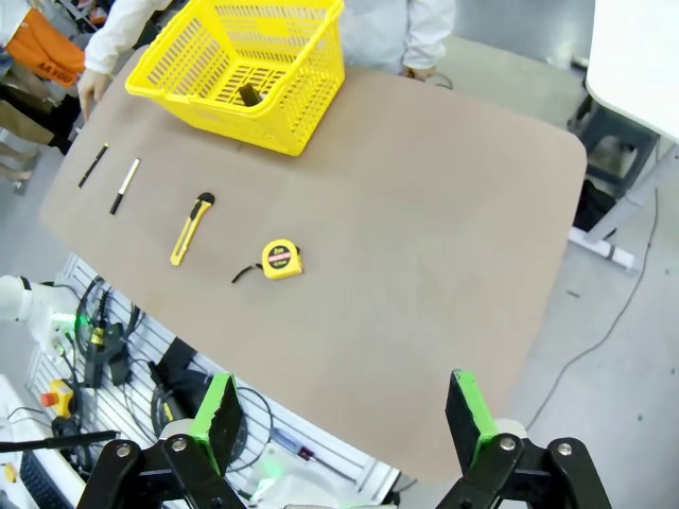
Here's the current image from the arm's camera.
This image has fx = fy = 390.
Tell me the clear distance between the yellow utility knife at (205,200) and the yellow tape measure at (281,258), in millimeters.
117

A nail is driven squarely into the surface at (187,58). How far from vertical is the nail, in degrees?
82

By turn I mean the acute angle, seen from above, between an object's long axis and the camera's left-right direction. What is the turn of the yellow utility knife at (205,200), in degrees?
62

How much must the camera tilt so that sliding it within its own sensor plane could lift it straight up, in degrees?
68

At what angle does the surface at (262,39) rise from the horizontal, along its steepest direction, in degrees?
83

